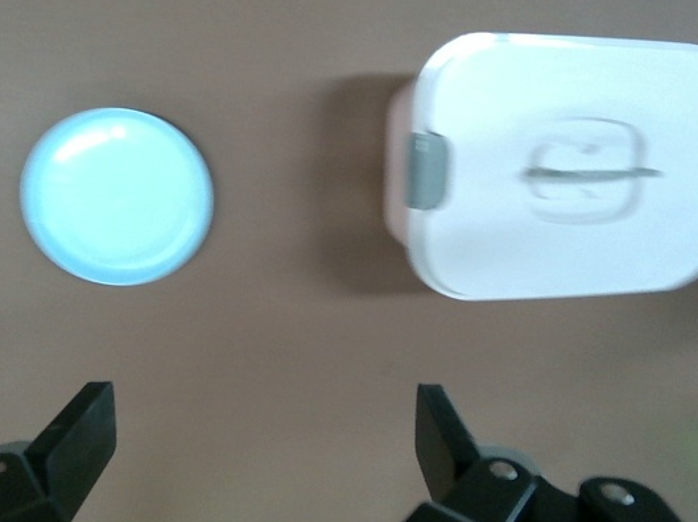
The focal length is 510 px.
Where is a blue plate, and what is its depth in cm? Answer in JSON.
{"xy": [115, 183], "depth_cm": 53.6}
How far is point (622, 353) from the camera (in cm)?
69.2
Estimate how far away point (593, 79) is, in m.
0.452
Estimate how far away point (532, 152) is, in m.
0.453
